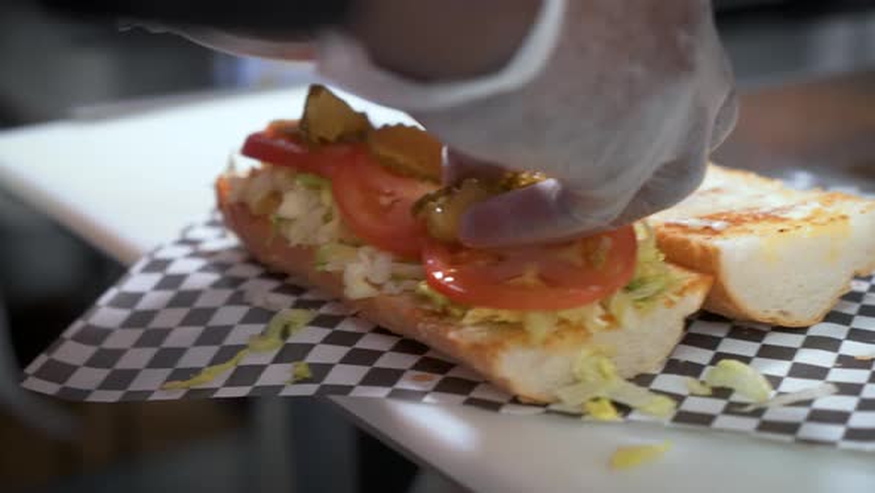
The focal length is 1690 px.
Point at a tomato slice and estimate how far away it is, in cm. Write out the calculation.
Pixel: (534, 272)
Edges: (427, 279), (634, 266)
Span in pixels = √((634 − 427)² + (279 − 266)²) = 207 px
True span ≈ 6.8 cm
Depth = focal length × true span / span in pixels = 1690 × 6.8 / 207 = 55.5 cm
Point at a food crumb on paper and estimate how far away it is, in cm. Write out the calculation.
Pixel: (254, 345)
Edges: (162, 389), (315, 314)
Span in pixels = √((315 − 162)² + (389 − 314)²) = 170 px
True span ≈ 6.1 cm
Depth = focal length × true span / span in pixels = 1690 × 6.1 / 170 = 60.6 cm
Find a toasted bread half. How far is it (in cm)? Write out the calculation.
Pixel: (488, 339)
Edges: (226, 223), (666, 357)
Span in pixels = √((666 − 226)² + (357 − 223)²) = 460 px
True span ≈ 15.3 cm
Depth = focal length × true span / span in pixels = 1690 × 15.3 / 460 = 56.2 cm
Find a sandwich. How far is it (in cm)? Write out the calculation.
Pixel: (439, 282)
Edges: (230, 171), (666, 354)
Span in pixels = √((666 − 230)² + (354 − 171)²) = 473 px
True span ≈ 16.3 cm
Depth = focal length × true span / span in pixels = 1690 × 16.3 / 473 = 58.2 cm
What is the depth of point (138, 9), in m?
0.414
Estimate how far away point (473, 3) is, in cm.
43.9
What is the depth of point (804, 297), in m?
0.594
